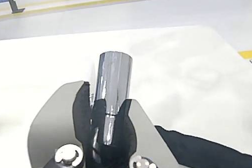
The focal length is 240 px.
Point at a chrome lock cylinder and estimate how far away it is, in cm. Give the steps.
Pixel: (113, 74)
Edges: (94, 95), (125, 99)
Apparent size = sqrt((125 - 94)^2 + (99 - 95)^2) = 31 px
Real size: about 1.7 cm
Depth = focal length * real size / apparent size = 240 * 1.7 / 31 = 13.2 cm
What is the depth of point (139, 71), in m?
0.428
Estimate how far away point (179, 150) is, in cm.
26.5
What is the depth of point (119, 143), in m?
0.113
